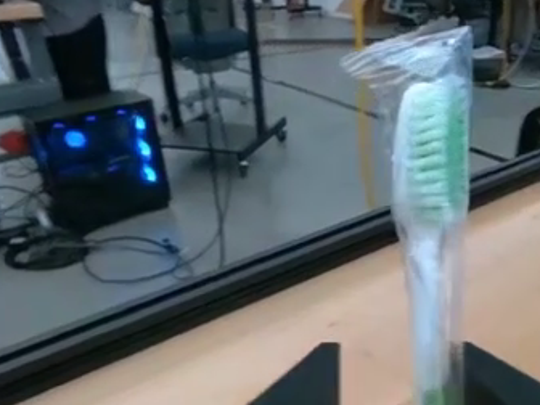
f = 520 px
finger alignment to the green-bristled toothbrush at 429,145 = Right: 7 mm; up: 43 mm
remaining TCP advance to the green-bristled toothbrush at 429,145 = 11 mm
